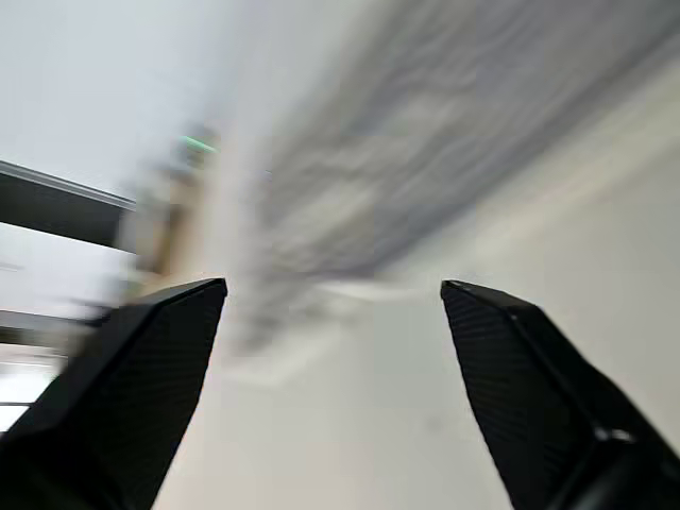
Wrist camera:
the point at (458, 283) camera distance = 0.098 m
camera depth of the point at (174, 323) = 0.072 m
range to the point at (176, 435) = 0.071 m
camera distance the point at (217, 301) minus the point at (499, 337) = 0.027 m
